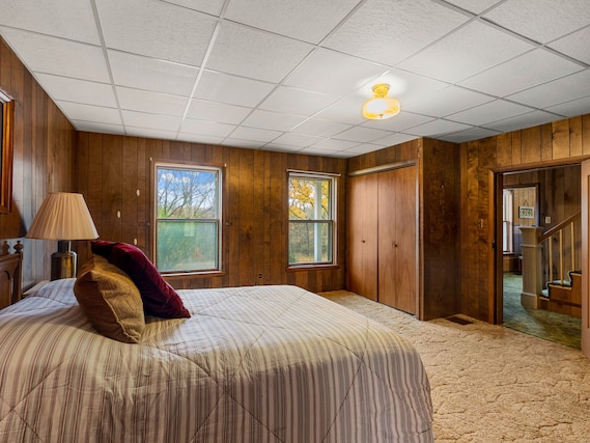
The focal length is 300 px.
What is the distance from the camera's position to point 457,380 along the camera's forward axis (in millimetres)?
2437

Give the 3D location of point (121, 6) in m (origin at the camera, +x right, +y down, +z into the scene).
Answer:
(-0.89, -1.10, 1.53)

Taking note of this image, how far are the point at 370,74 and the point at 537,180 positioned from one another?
257 inches

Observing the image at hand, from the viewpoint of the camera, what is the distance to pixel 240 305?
74.8 inches

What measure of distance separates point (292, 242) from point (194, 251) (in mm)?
1585

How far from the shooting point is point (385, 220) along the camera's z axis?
4556 mm

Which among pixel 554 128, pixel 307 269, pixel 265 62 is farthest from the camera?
pixel 307 269

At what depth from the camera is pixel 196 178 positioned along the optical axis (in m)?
4.38

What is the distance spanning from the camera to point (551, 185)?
660cm

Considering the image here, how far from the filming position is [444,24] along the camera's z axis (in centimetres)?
169

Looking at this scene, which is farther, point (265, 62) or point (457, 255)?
point (457, 255)

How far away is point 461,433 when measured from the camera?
1.83m

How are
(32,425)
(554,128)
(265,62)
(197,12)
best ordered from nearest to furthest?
(32,425), (197,12), (265,62), (554,128)

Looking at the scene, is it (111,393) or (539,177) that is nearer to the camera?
(111,393)

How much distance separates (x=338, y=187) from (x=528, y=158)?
8.58ft

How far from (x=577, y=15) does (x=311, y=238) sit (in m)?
4.02

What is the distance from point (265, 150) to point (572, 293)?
4763 millimetres

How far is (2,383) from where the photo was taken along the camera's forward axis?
953mm

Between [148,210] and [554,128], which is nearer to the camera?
[554,128]

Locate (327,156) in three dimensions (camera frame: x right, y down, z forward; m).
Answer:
(0.53, -1.10, 5.16)

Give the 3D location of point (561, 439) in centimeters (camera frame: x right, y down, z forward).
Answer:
(153, 125, 180)

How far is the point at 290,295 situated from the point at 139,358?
1.20 m

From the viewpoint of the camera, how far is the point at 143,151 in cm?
397
